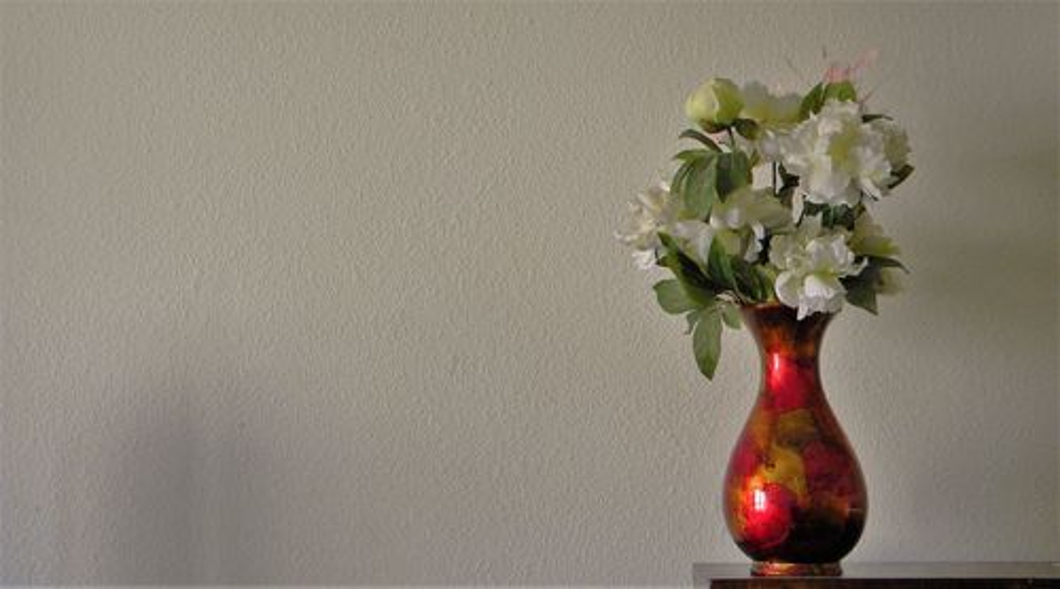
Operator: Give me the longest visible dimension of the white flower @ [734, 225]. Use a full sentence.
Robot: Measured end to end, the white flower @ [734, 225] is approximately 0.4 feet.
Operator: wondering how long the dark vase foot is
Use a full sentence.
Robot: End to end, the dark vase foot spans about 0.3 feet.
Operator: For this image, determine the depth of the white flower @ [734, 225]. Use a full sentence.
Robot: The photo places the white flower @ [734, 225] at a depth of 6.9 feet.
Operator: Is the breadth of the flower arrangement smaller than 0.5 feet? True or false?
Robot: false
Operator: Can the hand, opened 1.1 feet, get around the red ceramic vase? True or false?
Robot: true
Operator: Need depth of the flower arrangement from the camera. Use a full sentence.
Robot: The depth of the flower arrangement is 6.9 feet.
Operator: i need the depth for the dark vase foot
Use a full sentence.
Robot: The distance between the lens and the dark vase foot is 6.9 feet.
